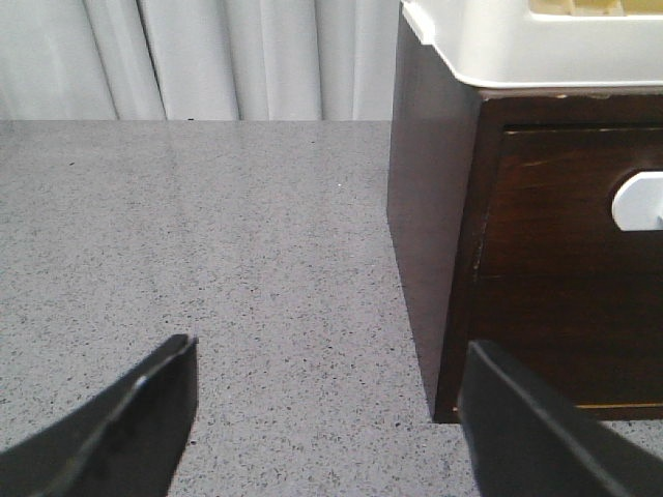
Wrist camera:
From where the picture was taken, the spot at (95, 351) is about 15 inches away.
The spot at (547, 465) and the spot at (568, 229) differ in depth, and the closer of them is the spot at (547, 465).
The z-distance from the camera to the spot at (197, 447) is 12 inches.
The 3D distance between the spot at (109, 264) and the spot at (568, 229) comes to 15 inches.
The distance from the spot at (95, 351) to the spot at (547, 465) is 14 inches.
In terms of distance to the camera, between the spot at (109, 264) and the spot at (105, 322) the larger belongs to the spot at (109, 264).
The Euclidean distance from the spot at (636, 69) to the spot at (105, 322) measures 15 inches.
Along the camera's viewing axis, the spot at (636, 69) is 8 inches out.
